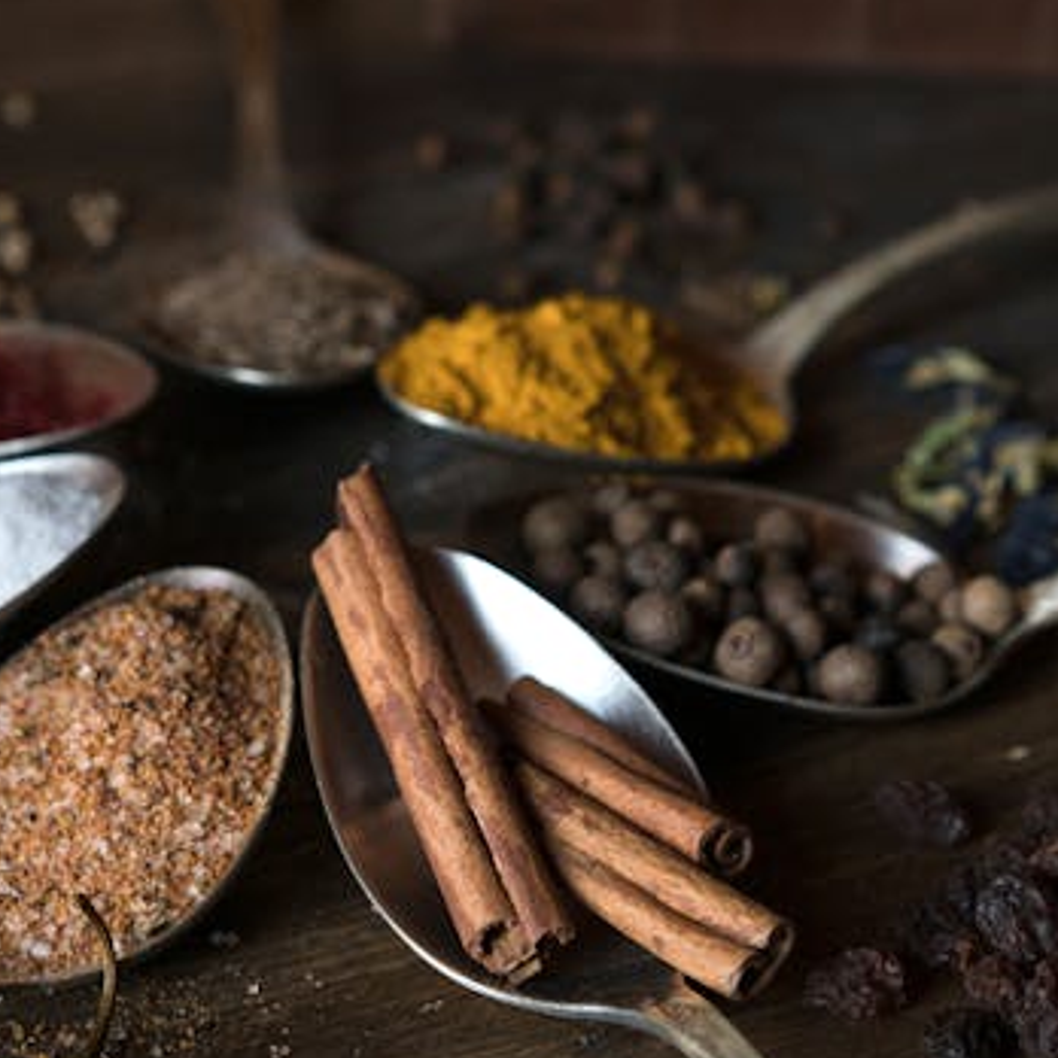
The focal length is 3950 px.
how long the ground spice at <582, 381> is? Measure in inches. Leave out the unit.
2.4
